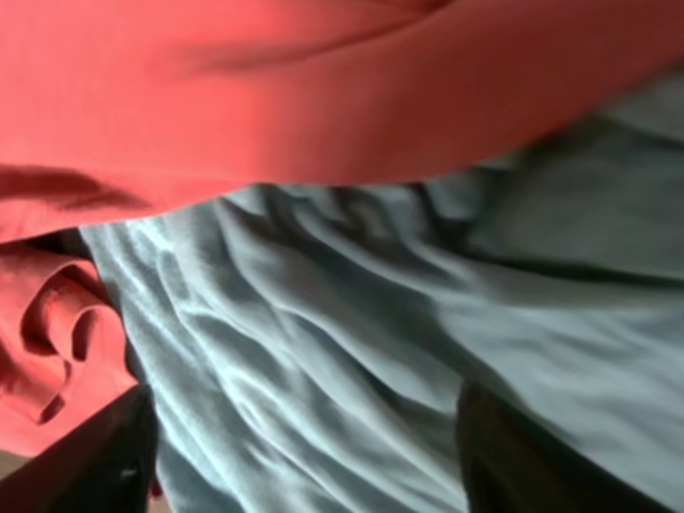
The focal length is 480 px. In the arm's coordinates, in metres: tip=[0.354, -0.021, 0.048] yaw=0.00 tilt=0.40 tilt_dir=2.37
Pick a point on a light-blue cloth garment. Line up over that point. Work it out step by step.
Light-blue cloth garment: at (556, 276)
Spot straight below the gripper: (346, 349)
Offset right in the image ~ 0.053 m
Offset up in the image ~ 0.025 m
Image right, in the arm's axes = (cos(yaw), sin(yaw)) = (cos(0.00), sin(0.00)) = (1.000, 0.000)
Image up, in the arm's axes = (-sin(yaw), cos(yaw)) = (0.000, 1.000)
Move = offset right * image right + offset up * image up = 0.053 * (1.000, 0.000) + 0.025 * (0.000, 1.000) = (0.053, 0.025) m
Target = tip + move = (0.354, -0.021) + (0.053, 0.025) = (0.407, 0.004) m
Distance to move = sqrt(0.053**2 + 0.025**2) = 0.059 m
Lined up before moving (within 0.02 m)? 0.059 >= 0.02, so no
